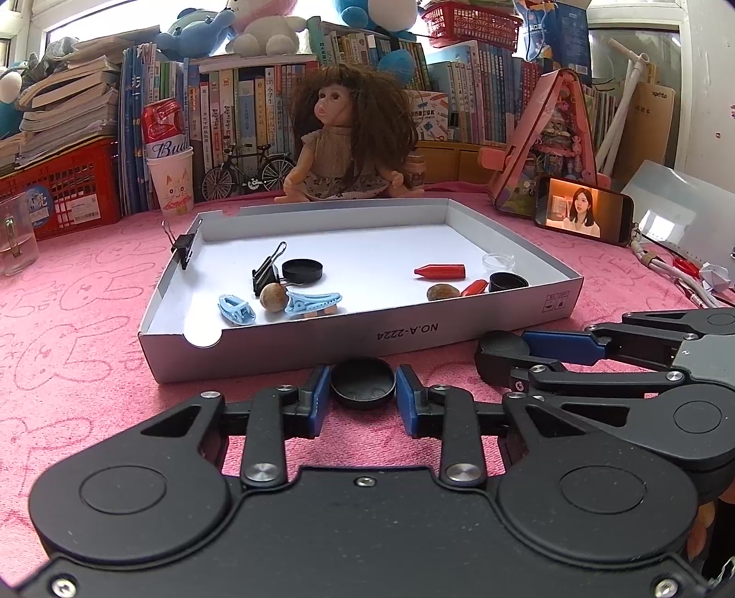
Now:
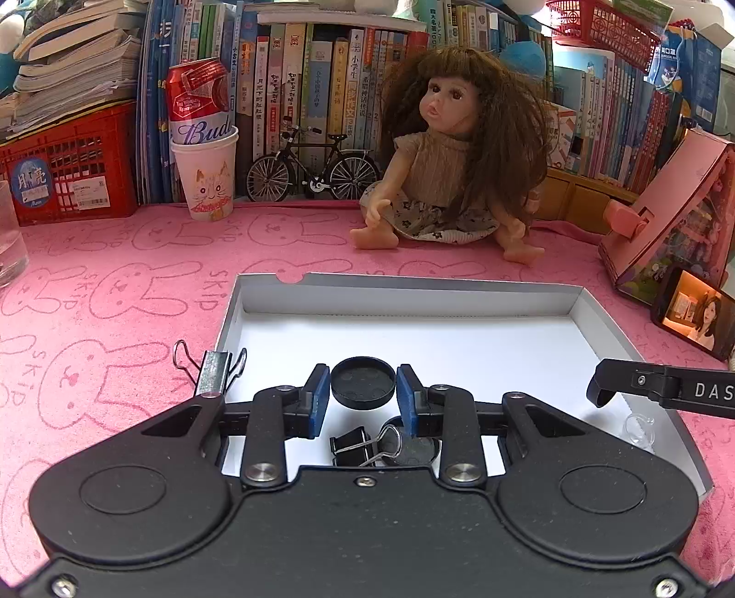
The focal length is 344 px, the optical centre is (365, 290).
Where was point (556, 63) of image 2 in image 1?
[429, 62]
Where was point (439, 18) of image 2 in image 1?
[328, 48]
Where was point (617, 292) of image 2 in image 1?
[500, 213]
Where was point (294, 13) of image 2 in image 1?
[223, 62]
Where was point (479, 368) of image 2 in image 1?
[359, 245]
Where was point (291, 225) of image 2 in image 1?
[235, 208]
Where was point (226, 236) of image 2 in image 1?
[190, 219]
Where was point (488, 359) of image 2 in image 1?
[367, 242]
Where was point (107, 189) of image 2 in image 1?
[98, 204]
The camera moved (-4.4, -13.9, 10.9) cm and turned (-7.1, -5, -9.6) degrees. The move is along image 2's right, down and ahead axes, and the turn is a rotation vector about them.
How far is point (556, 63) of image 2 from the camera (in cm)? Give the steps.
Match in image 1: (429, 62)
Lens distortion: too large to triangulate
Estimated depth: about 40.5 cm
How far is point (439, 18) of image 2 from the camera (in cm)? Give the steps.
Match in image 1: (328, 48)
Lens distortion: too large to triangulate
Estimated depth: about 34.4 cm
